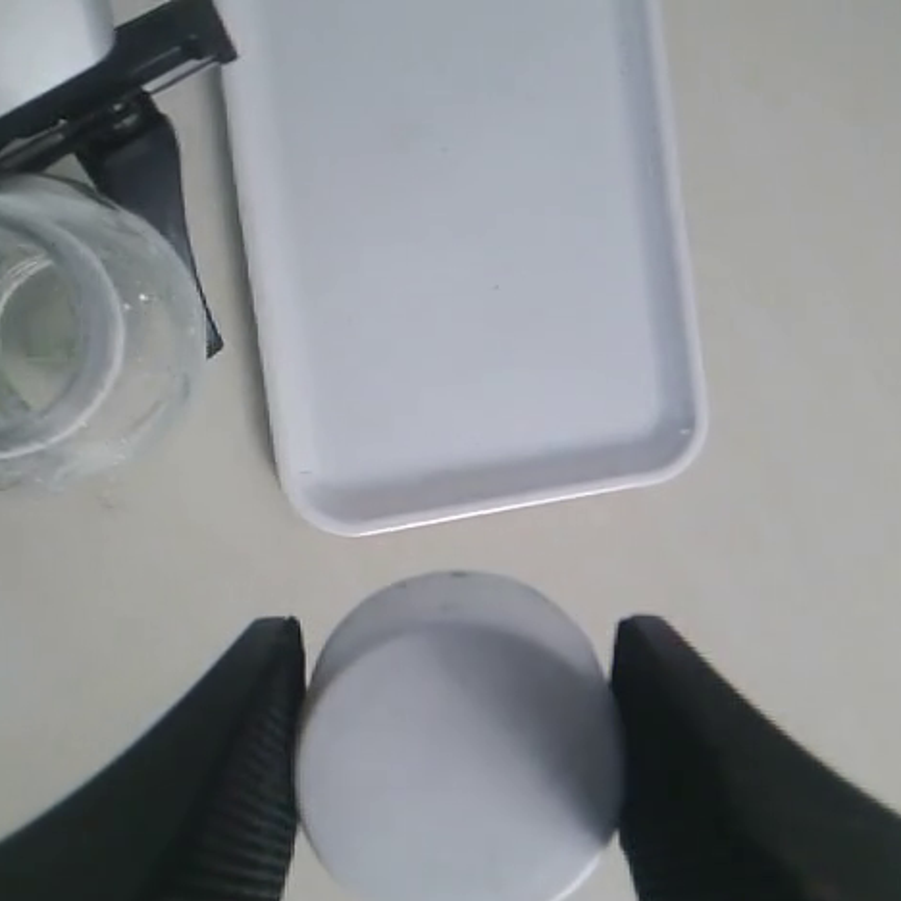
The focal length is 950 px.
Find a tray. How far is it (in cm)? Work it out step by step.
Position in the image: (459, 174)
Opposite edges: (250, 273), (682, 222)
Size in the image = √((682 - 250)² + (273 - 222)²) = 435 px
True size ≈ 19.5 cm
Depth = focal length × true size / size in the image = 950 × 19.5 / 435 = 42.6 cm
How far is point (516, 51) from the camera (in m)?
0.416
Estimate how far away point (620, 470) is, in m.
0.421
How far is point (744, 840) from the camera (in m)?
0.073
